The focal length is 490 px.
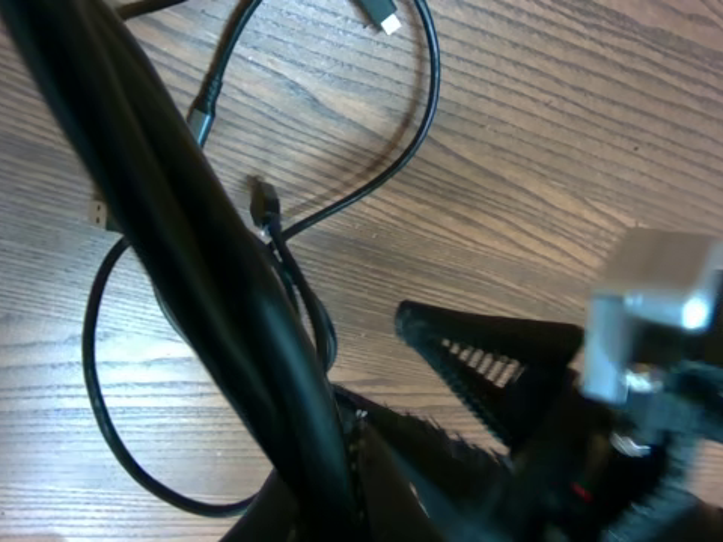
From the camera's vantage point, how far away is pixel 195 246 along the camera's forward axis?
2.67 inches

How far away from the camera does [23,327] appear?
9.70 inches

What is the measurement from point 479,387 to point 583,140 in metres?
0.179

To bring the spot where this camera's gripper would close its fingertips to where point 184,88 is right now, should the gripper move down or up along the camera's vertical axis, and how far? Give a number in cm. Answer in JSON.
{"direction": "up", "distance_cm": 11.8}

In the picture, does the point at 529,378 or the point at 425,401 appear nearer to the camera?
the point at 529,378

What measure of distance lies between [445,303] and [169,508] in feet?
0.785

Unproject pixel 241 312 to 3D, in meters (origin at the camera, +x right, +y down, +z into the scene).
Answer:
(-0.017, 0.006, 0.070)

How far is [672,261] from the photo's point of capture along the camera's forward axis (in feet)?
0.413

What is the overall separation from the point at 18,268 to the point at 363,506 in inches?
9.48

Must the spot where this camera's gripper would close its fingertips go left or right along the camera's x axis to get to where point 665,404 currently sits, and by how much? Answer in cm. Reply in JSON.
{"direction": "right", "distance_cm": 8.0}

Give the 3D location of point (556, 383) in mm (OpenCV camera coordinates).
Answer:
(74, 43, 189)

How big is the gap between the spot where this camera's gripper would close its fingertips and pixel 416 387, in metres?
0.271

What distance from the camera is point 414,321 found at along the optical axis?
21.9cm

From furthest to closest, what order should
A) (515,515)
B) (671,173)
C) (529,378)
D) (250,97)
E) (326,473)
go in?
(671,173) > (250,97) > (529,378) > (515,515) > (326,473)

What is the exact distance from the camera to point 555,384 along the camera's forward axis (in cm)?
18.9

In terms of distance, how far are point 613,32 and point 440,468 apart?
26.2 centimetres

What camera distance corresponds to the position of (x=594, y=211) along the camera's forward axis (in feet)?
1.096

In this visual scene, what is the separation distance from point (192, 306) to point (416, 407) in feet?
1.049

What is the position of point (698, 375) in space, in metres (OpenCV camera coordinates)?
(0.079, 0.025, 0.117)

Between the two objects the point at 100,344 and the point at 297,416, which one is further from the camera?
the point at 100,344

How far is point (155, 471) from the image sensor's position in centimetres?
31.8

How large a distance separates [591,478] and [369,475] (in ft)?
0.346

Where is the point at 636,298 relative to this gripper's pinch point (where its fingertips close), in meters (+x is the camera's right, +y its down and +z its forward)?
(0.069, -0.027, 0.022)

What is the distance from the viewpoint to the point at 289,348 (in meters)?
0.073

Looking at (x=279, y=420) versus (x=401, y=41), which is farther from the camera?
(x=401, y=41)

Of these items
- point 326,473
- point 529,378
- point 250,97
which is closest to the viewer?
point 326,473

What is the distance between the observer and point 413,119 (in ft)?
0.862
